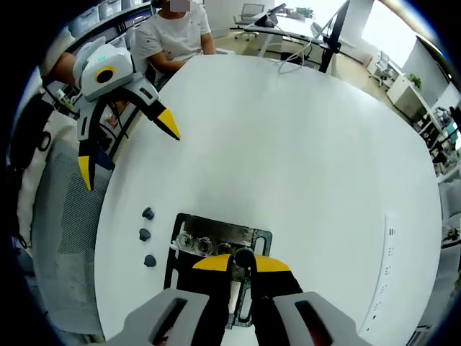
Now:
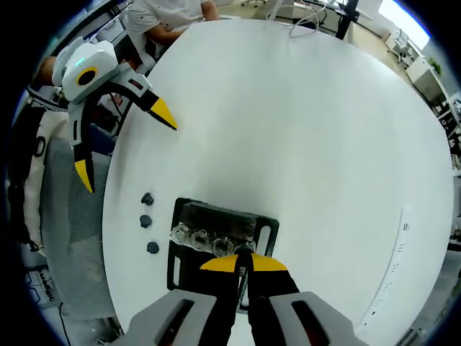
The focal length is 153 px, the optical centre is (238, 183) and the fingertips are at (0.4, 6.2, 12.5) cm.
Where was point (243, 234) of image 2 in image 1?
[243, 240]
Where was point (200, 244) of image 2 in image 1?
[203, 248]
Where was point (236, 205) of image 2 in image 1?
[232, 219]
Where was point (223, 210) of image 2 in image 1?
[222, 222]
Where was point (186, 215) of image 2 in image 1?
[189, 223]
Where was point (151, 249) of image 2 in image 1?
[149, 262]
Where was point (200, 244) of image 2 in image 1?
[203, 249]
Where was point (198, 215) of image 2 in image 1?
[199, 224]
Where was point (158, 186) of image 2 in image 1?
[157, 201]
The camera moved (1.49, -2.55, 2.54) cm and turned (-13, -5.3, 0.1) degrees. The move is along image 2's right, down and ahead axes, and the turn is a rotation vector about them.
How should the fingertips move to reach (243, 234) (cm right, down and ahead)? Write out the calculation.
Match in image 1: (243, 240)
Lens distortion: small
Without the rotation = (243, 240) rotated by (13, 5.3, -0.1) degrees = (257, 203)
Parallax in y = 203 - 234 = -31 px
Pixels from centre = 203 - 183 = 20 px
Depth = (focal length · move down - pixels from centre · move ahead) / parallax = (153 · (-2.55) - 20 · 2.54) / (-31) = (-390.15 - 50.8) / (-31) = -440.95 / (-31) = 14.2 cm
Right of the camera ≈ 0.5 cm
Down from the camera ≈ 5.0 cm
From the fingertips = (right, down, depth) - fingertips = (0.5, 5.0, 14.2) - (0.4, 6.2, 12.5) = (0.1, -1.2, 1.7) cm
Would the fingertips close on that exact spot? no
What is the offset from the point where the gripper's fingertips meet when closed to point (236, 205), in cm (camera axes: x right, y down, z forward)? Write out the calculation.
Match in image 1: (232, 219)
Lens distortion: small
Without the rotation = (232, 219) rotated by (13, 5.3, -0.1) degrees = (246, 184)
Parallax in y = 184 - 205 = -21 px
Pixels from centre = 184 - 183 = 1 px
Depth = (focal length · move down - pixels from centre · move ahead) / parallax = (153 · (-2.55) - 1 · 2.54) / (-21) = (-390.15 - 2.54) / (-21) = -392.69 / (-21) = 18.7 cm
Right of the camera = (x - centre x) · depth / focal length = (236 - 238) · 18.7 / 153 = -0.2 cm
Down from the camera = (y - centre y) · depth / focal length = (205 - 183) · 18.7 / 153 = 2.7 cm
From the fingertips = (right, down, depth) - fingertips = (-0.2, 2.7, 18.7) - (0.4, 6.2, 12.5) = (-0.6, -3.5, 6.2) cm
Would the fingertips close on that exact spot? no
